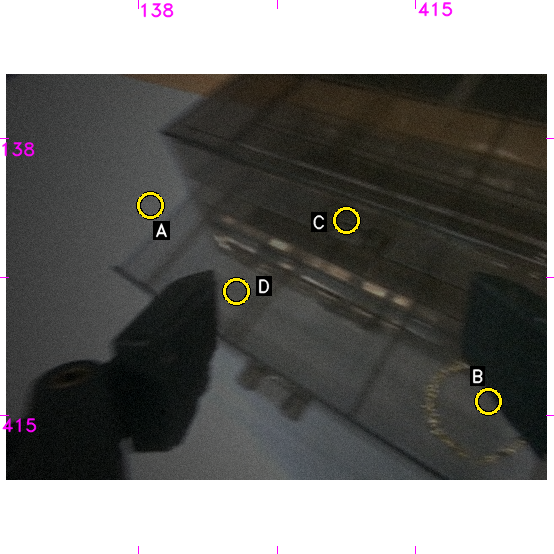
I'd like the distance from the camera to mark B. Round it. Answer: ~19 cm
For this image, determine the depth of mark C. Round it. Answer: ~16 cm
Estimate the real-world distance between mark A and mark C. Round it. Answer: ~22 cm
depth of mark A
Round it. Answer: ~33 cm
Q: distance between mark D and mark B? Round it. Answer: ~17 cm
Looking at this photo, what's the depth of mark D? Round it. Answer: ~26 cm
